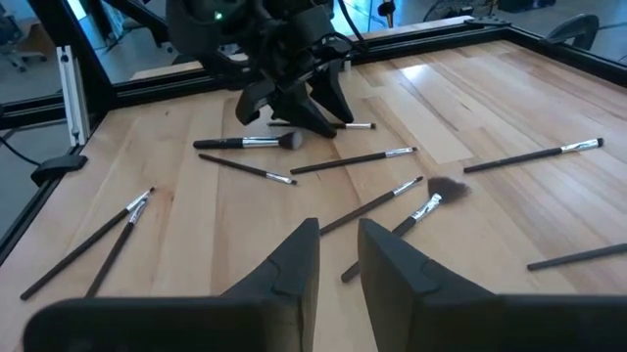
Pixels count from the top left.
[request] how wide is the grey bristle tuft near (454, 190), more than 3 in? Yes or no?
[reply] No
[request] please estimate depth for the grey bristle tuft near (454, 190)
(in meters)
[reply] 0.297
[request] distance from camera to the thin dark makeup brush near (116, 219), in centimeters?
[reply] 31.2
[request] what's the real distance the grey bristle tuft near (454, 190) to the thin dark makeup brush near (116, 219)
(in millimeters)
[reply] 329
